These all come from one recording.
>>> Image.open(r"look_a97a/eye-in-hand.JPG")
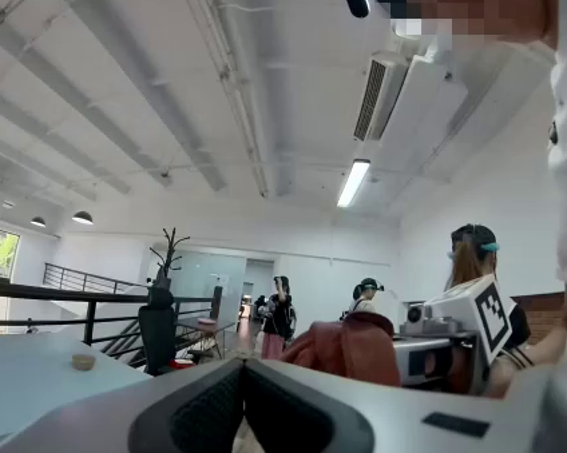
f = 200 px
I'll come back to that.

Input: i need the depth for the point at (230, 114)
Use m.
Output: Roughly 2.79 m from the viewpoint.
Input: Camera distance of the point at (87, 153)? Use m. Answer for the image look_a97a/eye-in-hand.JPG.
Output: Roughly 3.23 m from the viewpoint.
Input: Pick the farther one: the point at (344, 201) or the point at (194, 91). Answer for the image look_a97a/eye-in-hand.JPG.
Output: It's the point at (344, 201).
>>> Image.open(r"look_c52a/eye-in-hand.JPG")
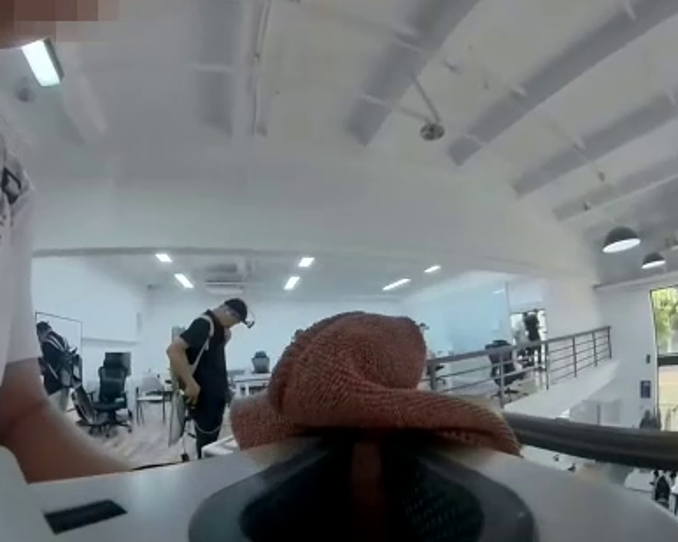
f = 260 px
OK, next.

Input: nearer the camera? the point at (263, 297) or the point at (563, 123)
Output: The point at (563, 123) is the nearer one.
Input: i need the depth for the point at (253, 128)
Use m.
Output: 2.54 m from the camera.
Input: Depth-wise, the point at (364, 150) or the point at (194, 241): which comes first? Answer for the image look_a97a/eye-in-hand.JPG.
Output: The point at (364, 150) is closer.
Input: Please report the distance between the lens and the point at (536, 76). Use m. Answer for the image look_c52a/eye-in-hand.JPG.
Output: Depth: 2.14 m.
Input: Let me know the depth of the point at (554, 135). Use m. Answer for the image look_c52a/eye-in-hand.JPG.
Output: The point at (554, 135) sits about 2.77 m away.
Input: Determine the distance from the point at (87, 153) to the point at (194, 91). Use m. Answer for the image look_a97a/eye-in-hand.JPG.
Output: approx 3.28 m
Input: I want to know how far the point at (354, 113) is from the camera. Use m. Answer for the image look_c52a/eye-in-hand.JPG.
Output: 2.79 m from the camera.
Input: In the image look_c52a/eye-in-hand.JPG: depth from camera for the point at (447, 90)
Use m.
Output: I'd say 2.49 m.
